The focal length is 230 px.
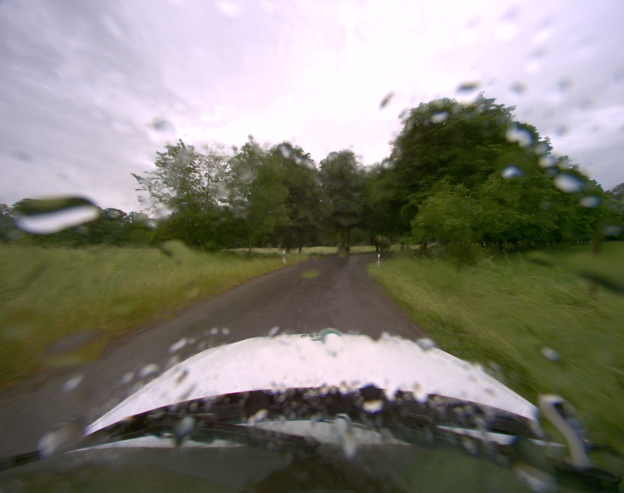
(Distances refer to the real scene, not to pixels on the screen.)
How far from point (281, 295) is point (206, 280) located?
2824 mm

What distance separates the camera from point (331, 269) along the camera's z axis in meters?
14.7

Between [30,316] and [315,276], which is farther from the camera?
[315,276]

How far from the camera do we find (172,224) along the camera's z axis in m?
15.0

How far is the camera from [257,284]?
9.18 m

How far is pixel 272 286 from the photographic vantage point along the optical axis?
29.0 ft

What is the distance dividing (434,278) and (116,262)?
10.3 meters

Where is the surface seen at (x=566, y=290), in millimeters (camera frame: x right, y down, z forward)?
(4215, 761, 3939)

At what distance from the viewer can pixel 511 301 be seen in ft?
14.1

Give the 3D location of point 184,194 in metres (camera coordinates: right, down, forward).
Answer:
(-8.51, -3.23, 15.07)

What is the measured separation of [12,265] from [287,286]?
258 inches

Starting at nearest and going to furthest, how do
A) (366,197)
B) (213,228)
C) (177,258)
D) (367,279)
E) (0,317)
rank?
(0,317), (177,258), (367,279), (213,228), (366,197)

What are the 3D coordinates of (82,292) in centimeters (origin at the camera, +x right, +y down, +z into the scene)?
(-465, 92, 465)

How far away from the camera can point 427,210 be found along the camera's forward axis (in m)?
10.0

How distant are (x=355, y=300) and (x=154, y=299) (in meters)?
5.17

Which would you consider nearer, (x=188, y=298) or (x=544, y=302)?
(x=544, y=302)

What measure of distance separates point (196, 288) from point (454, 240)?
34.7 feet

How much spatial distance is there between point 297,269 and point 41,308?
11.6 m

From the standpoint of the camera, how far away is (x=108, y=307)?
4342 mm

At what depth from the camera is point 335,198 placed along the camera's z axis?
116ft

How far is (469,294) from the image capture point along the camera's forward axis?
5706 mm

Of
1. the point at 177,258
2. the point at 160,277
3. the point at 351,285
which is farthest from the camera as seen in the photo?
the point at 177,258

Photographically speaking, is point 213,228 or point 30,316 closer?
point 30,316
